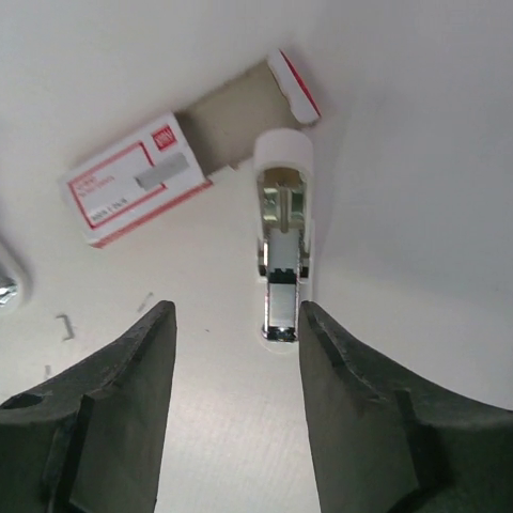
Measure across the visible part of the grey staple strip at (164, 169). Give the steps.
Real size ≈ 2.5 cm
Edges: (139, 185), (184, 158)
Size in the image = √((184 − 139)² + (185 − 158)²) = 52 px
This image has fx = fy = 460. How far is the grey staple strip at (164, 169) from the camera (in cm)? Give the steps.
Depth = focal length × real size / size in the image = 460 × 2.5 / 52 = 22.1 cm
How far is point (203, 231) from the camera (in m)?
0.233
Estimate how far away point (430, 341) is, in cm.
22.2
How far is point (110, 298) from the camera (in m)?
0.241
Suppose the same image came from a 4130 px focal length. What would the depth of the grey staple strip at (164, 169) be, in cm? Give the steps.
Depth = focal length × real size / size in the image = 4130 × 2.5 / 52 = 198.6 cm
